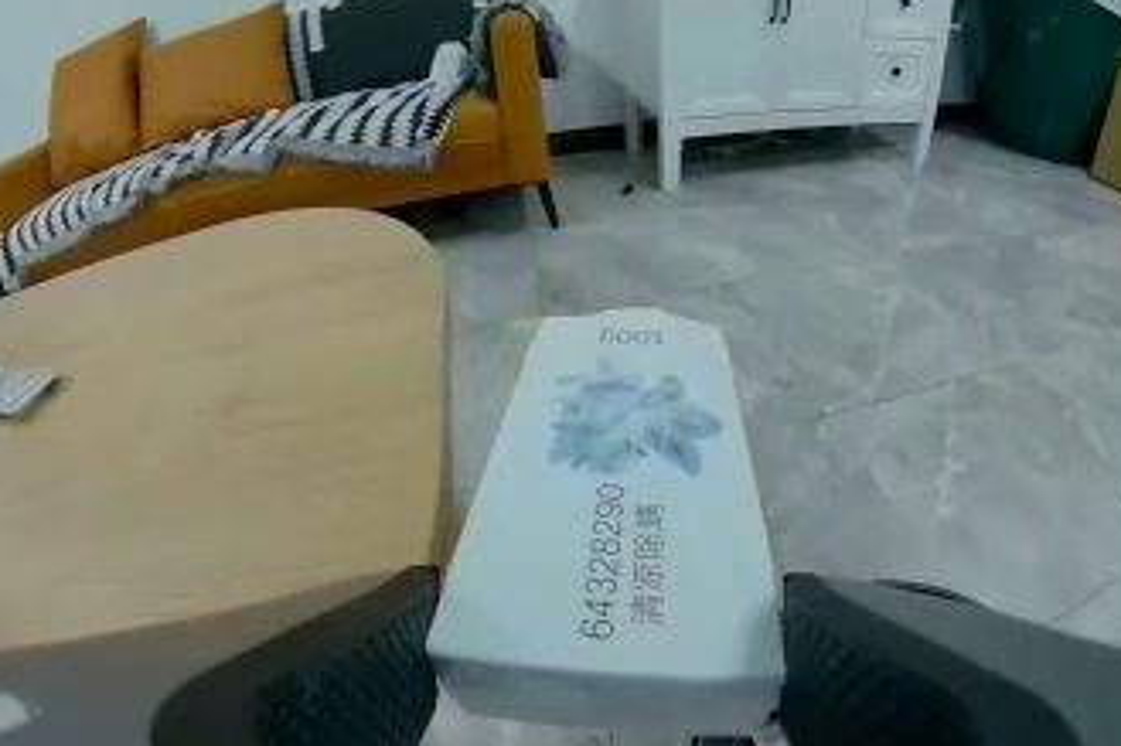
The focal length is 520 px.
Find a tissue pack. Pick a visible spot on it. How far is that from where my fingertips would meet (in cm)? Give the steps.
Where the fingertips would meet: pixel (579, 579), depth ≈ 10.7 cm
Tissue pack: pixel (604, 499), depth ≈ 10.4 cm
Forward = object depth - fingertip depth = 10.4 - 10.7 = -0.3 cm
Right of the fingertips ≈ 0.6 cm
Down from the fingertips ≈ -1.9 cm
Straight-line distance = sqrt(forward^2 + right^2 + down^2) = sqrt((-0.3)^2 + 0.6^2 + (-1.9)^2) = 2.0 cm
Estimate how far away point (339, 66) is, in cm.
142.0
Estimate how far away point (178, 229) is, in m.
1.07
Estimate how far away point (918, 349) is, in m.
0.87
